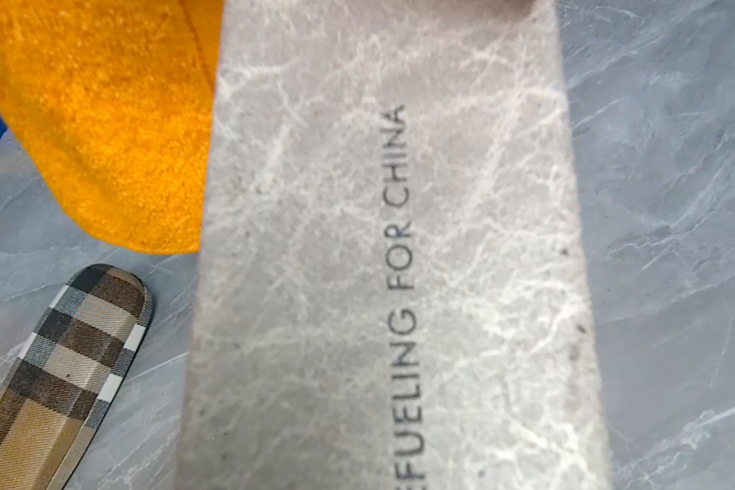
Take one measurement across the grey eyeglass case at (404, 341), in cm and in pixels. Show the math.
Physical span ≈ 6.1 cm
Opposite edges: (193, 341), (593, 341)
Span in pixels = 593 - 193 = 400 px
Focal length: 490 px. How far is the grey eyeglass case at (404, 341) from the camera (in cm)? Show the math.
Depth = focal length * physical span / span in pixels = 490 * 6.1 / 400 = 7.5 cm
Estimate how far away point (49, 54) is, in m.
0.11
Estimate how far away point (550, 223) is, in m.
0.08
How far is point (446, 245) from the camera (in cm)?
8.0
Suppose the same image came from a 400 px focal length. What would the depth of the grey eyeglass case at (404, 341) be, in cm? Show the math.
Depth = focal length * physical span / span in pixels = 400 * 6.1 / 400 = 6.1 cm
